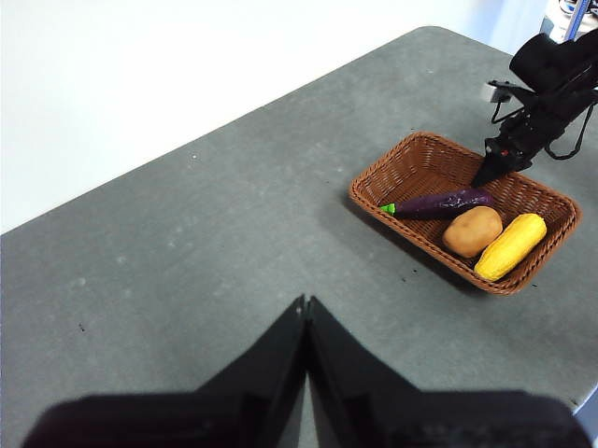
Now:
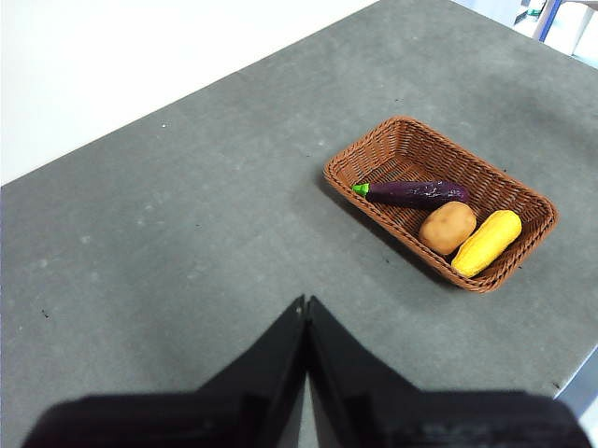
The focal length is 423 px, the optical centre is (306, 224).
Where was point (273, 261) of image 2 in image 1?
[293, 279]
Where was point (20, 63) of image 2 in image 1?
[68, 101]
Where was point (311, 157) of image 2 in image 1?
[330, 183]
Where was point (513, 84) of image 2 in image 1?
hidden
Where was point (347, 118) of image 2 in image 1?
[364, 146]
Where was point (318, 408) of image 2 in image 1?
on the gripper
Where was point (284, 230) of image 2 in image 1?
[304, 250]
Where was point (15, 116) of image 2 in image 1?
[62, 148]
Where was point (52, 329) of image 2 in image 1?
[88, 342]
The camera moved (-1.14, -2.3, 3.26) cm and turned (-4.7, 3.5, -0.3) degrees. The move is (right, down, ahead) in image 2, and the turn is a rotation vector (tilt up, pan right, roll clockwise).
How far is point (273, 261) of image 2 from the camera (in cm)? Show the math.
Match in image 1: (293, 279)
Lens distortion: small
Without the rotation = (293, 279) rotated by (4.7, -3.5, 0.3) degrees = (267, 244)
Parallax in y = 244 - 261 = -17 px
Pixels from centre = 244 - 224 = 20 px
Depth = (focal length * move down - pixels from centre * move ahead) / parallax = (423 * (-2.3) - 20 * 3.26) / (-17) = (-972.9 - 65.2) / (-17) = -1038.1 / (-17) = 61.1 cm
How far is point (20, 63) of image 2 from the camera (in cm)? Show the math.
Match in image 1: (68, 101)
Lens distortion: small
Without the rotation = (68, 101) rotated by (4.7, -3.5, 0.3) degrees = (26, 55)
Parallax in y = 55 - 63 = -8 px, too small to triangulate
Estimated depth ~ 63.0 cm
